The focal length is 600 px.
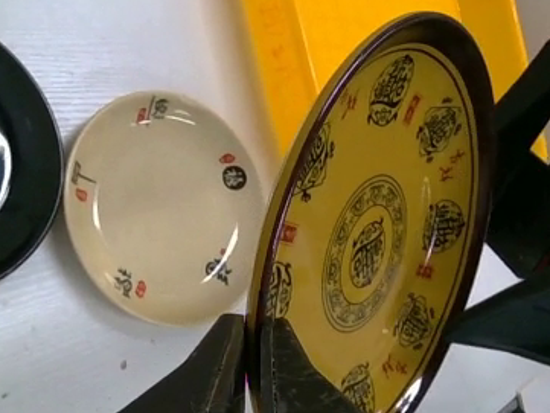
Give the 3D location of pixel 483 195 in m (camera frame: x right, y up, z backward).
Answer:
(0.082, 0.004, -0.234)

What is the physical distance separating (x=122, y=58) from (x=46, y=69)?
53 millimetres

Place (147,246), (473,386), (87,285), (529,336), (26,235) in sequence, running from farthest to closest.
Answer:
(473,386), (147,246), (87,285), (26,235), (529,336)

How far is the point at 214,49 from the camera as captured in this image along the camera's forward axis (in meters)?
0.446

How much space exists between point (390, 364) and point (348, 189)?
81 millimetres

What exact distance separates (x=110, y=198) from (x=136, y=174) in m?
0.025

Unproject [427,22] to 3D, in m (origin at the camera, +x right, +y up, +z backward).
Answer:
(0.041, 0.049, -0.164)

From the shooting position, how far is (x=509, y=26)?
0.672 m

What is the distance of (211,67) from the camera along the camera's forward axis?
441 millimetres

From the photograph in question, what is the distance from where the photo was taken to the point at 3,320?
0.310 meters

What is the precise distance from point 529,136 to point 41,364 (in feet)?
0.907

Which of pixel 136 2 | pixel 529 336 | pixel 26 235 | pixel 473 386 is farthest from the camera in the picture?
pixel 473 386

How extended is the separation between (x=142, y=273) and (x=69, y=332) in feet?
0.195

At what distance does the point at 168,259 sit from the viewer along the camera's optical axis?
15.20 inches

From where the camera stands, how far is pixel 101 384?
1.113 feet

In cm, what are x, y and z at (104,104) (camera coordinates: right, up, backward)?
(-10.6, 6.3, -37.7)

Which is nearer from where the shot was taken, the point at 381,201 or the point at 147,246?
the point at 381,201

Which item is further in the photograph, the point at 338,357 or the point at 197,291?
the point at 197,291

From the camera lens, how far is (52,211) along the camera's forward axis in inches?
12.74

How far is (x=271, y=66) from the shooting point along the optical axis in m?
0.460

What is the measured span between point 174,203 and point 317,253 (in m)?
0.239

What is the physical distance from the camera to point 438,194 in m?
0.221

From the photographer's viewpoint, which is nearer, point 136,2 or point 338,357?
point 338,357
